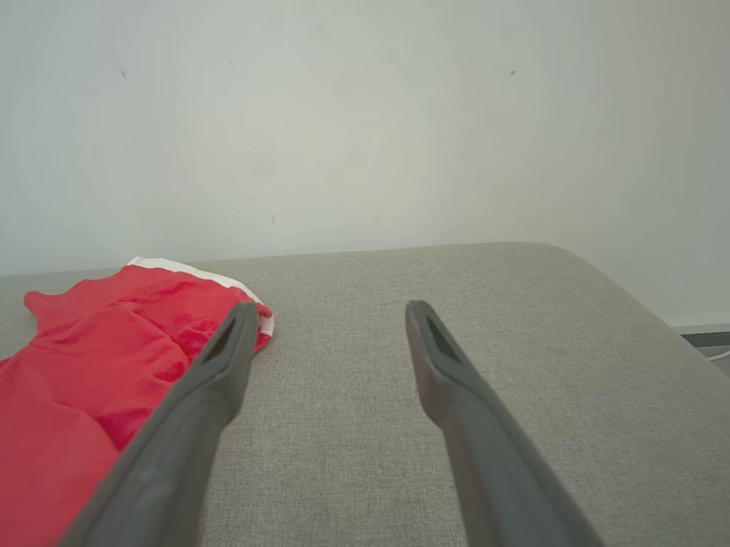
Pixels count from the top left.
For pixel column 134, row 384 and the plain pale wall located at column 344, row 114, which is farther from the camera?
The plain pale wall located at column 344, row 114 is the farther one.
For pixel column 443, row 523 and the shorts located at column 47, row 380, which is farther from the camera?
The shorts located at column 47, row 380 is the farther one.
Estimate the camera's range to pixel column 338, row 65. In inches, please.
Somewhere near 20.3 inches.
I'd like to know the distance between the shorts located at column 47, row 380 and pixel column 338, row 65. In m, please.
Just about 0.496 meters.
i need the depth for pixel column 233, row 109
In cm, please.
Somewhere near 53.5 centimeters.
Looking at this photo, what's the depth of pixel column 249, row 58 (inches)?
Somewhere near 19.9 inches.
